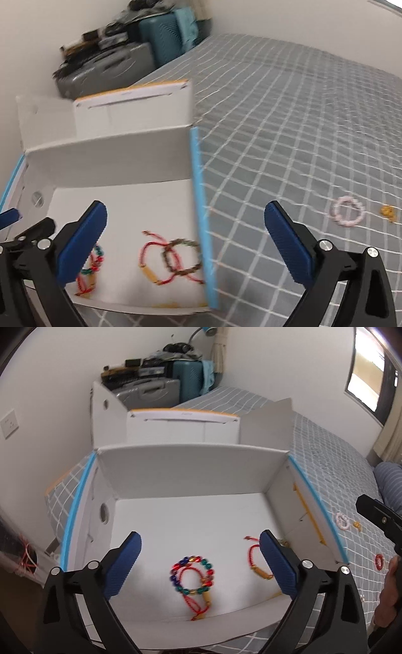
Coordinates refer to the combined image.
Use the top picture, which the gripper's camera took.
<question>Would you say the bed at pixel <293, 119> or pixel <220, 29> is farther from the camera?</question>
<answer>pixel <220, 29></answer>
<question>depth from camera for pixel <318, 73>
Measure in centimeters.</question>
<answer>68.1 cm</answer>
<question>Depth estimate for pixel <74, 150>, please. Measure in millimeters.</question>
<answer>280 mm</answer>
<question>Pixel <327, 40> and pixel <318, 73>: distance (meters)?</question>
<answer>0.325 m</answer>
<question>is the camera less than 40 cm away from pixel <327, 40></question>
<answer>nope</answer>
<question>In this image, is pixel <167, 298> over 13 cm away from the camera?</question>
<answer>yep</answer>
